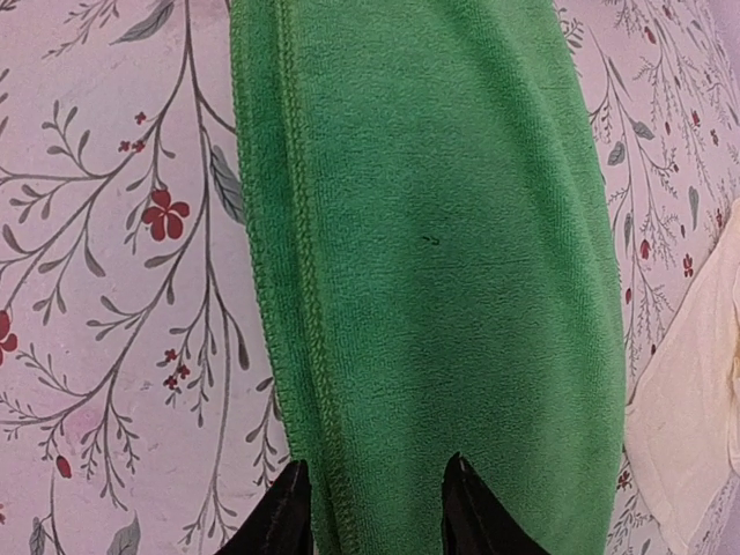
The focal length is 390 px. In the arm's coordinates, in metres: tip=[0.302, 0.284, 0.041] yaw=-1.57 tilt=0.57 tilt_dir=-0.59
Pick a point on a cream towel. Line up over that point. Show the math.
Cream towel: pixel (682, 433)
Where the gripper would land: (349, 441)
Error right in the picture ≈ 0.238 m
Error up in the picture ≈ -0.059 m, after correcting for the viewing angle (in raw pixels, the point is above the landing spot)
Picture right, in the arm's axes = (cos(yaw), sin(yaw)) = (cos(-1.57), sin(-1.57)) = (0.001, -1.000)
Picture up, in the arm's axes = (-sin(yaw), cos(yaw)) = (1.000, 0.001)
Move = error right · picture right + error up · picture up = 0.238 · (0.001, -1.000) + (-0.059) · (1.000, 0.001) = (-0.059, -0.238) m
Goal = tip + move = (0.302, 0.284) + (-0.059, -0.238) = (0.243, 0.046) m
Length of the move = √((-0.059)² + (-0.238)²) = 0.245 m
Lined up to begin with (within 0.02 m)? 0.245 ≥ 0.02, so no
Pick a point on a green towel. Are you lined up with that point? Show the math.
Green towel: pixel (433, 251)
Where the gripper would land: (349, 441)
Error right in the picture ≈ 0.031 m
Error up in the picture ≈ 0.061 m
Picture right, in the arm's axes = (cos(yaw), sin(yaw)) = (cos(-1.57), sin(-1.57)) = (0.001, -1.000)
Picture up, in the arm's axes = (-sin(yaw), cos(yaw)) = (1.000, 0.001)
Move = error right · picture right + error up · picture up = 0.031 · (0.001, -1.000) + 0.061 · (1.000, 0.001) = (0.061, -0.031) m
Goal = tip + move = (0.302, 0.284) + (0.061, -0.031) = (0.363, 0.253) m
Length of the move = √(0.061² + (-0.031)²) = 0.068 m
Lined up (within 0.02 m)? 0.068 ≥ 0.02, so no
